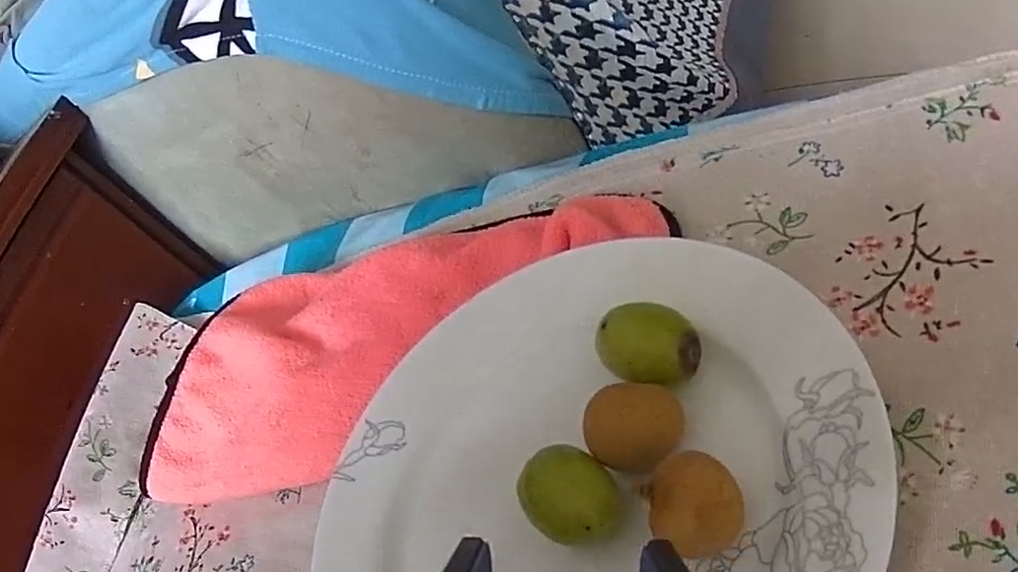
Looking at the white plate and the pink towel, the one further back is the pink towel.
Edge to edge, the brown fruit at (630, 421) spans 3.1 cm.
Between the white plate at (784, 403) and the pink towel at (263, 403), the distance is 23.5 cm.
From the lens, the brown fruit at (630, 421) is about 21.6 cm away.
